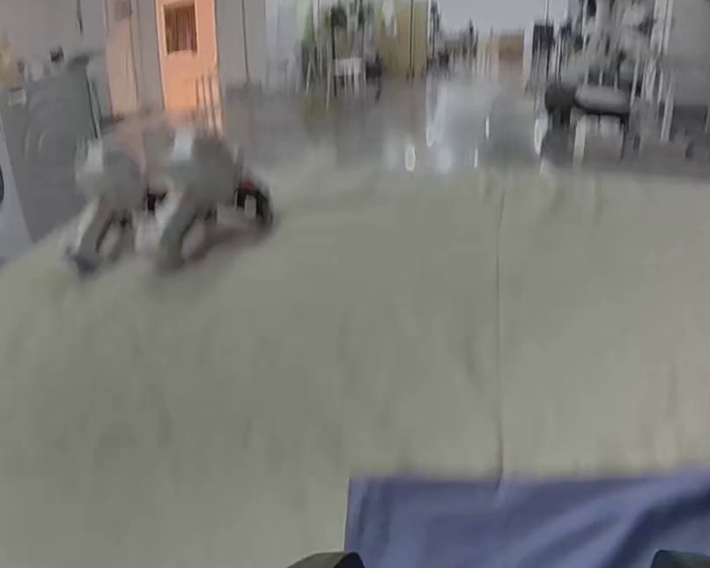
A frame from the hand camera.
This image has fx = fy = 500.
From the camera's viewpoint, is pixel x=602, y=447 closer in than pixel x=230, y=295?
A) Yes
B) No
A
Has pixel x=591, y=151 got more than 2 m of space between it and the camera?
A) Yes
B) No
A
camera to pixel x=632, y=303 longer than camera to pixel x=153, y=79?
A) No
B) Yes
A
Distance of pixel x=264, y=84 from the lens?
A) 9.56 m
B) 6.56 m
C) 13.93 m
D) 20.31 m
B
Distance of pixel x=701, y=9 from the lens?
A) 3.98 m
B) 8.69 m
A
